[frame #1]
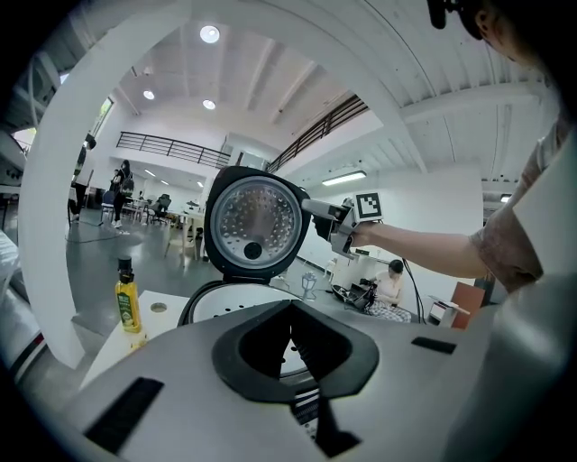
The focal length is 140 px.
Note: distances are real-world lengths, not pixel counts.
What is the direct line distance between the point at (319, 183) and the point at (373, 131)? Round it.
2.8 meters
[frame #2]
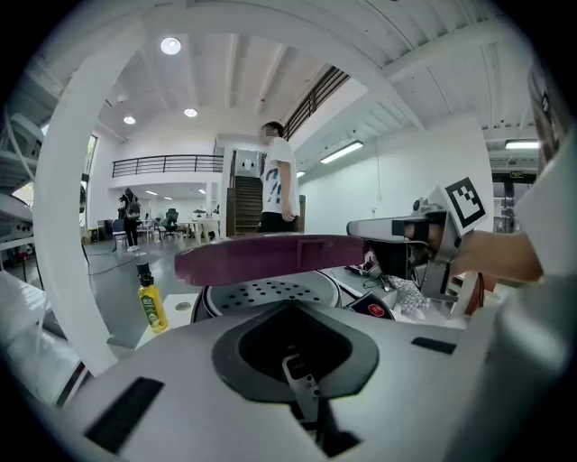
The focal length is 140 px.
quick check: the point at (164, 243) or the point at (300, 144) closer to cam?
the point at (300, 144)
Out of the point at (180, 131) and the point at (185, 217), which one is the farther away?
the point at (185, 217)
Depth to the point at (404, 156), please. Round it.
1.8 meters
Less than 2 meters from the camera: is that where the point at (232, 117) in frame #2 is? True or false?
false
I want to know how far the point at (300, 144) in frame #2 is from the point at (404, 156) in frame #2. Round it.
2.1 meters
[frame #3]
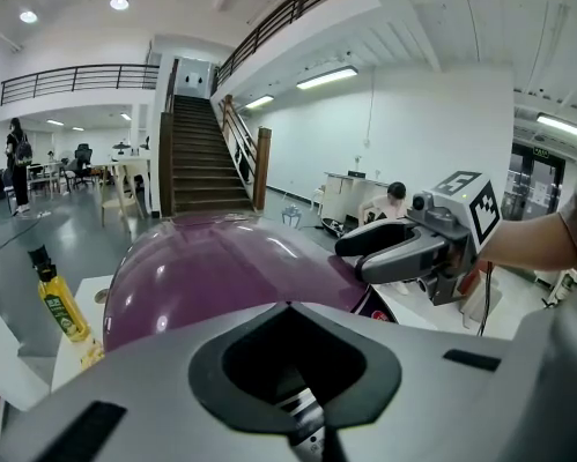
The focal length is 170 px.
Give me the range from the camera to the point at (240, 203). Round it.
2.8 meters
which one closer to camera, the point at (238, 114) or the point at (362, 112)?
the point at (362, 112)
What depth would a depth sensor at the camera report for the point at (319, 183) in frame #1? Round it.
4.2 meters
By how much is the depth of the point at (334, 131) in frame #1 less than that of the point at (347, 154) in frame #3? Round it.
0.7 meters
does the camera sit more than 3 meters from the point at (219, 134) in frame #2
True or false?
true
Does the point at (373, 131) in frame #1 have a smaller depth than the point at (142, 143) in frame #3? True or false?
true
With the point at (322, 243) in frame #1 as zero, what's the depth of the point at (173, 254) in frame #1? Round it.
-1.8 meters
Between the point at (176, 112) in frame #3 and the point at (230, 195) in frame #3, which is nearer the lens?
the point at (230, 195) in frame #3
